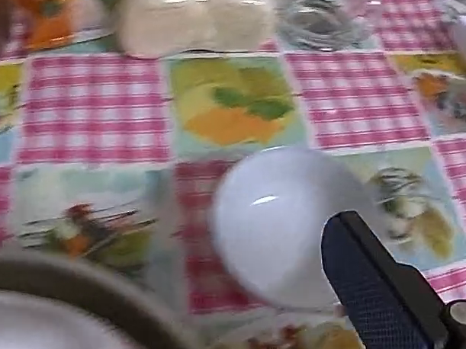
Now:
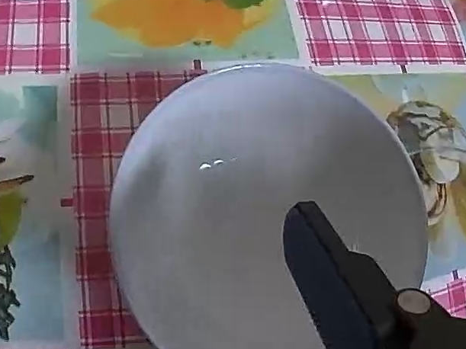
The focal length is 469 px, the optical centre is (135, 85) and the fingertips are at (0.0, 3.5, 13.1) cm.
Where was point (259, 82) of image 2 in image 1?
[284, 157]
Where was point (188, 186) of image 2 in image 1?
[253, 214]
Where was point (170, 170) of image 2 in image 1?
[238, 205]
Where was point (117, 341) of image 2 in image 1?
[211, 310]
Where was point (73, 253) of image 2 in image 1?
[181, 262]
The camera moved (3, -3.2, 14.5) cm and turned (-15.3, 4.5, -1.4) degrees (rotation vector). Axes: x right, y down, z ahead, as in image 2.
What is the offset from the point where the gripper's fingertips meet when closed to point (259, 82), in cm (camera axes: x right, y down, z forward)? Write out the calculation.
Match in image 1: (284, 157)
Lens distortion: too large to triangulate
Depth by eye ~ 16.7 cm
Right of the camera = (x - centre x) * depth / focal length = (259 - 135) * 16.7 / 469 = 4.4 cm
Down from the camera = (y - centre y) * depth / focal length = (82 - 85) * 16.7 / 469 = -0.1 cm
Offset = (right, down, depth) - fingertips = (4.4, -0.1, 16.7) - (0.0, 3.5, 13.1) = (4.4, -3.6, 3.6) cm
Between the fingers? no
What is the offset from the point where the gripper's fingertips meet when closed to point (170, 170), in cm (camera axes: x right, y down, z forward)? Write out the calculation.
Match in image 1: (238, 205)
Lens distortion: too large to triangulate
Depth by eye ~ 16.2 cm
Right of the camera = (x - centre x) * depth / focal length = (170 - 135) * 16.2 / 469 = 1.2 cm
Down from the camera = (y - centre y) * depth / focal length = (170 - 85) * 16.2 / 469 = 2.9 cm
Offset = (right, down, depth) - fingertips = (1.2, 2.9, 16.2) - (0.0, 3.5, 13.1) = (1.2, -0.6, 3.1) cm
Between the fingers? no
